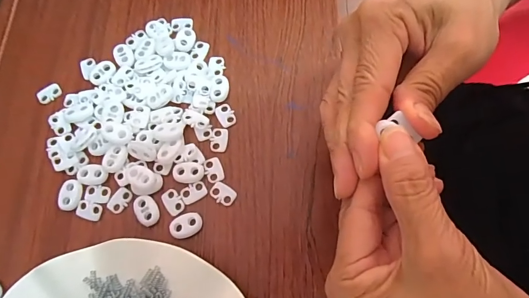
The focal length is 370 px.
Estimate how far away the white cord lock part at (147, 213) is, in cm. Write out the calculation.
Edges: (146, 195), (146, 226)
Physical size ≈ 2.2 cm
Size in pixels = 226 − 195 = 31 px
Distance from the camera = focal length × physical size / size in pixels = 370 × 2.2 / 31 = 26.3 cm
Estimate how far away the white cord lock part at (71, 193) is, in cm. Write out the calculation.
Edges: (70, 179), (70, 210)
Physical size ≈ 2.3 cm
Size in pixels = 210 − 179 = 31 px
Distance from the camera = focal length × physical size / size in pixels = 370 × 2.3 / 31 = 27.5 cm
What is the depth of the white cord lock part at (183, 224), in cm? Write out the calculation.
Edges: (169, 225), (202, 225)
Physical size ≈ 2.3 cm
Size in pixels = 202 − 169 = 33 px
Distance from the camera = focal length × physical size / size in pixels = 370 × 2.3 / 33 = 25.8 cm
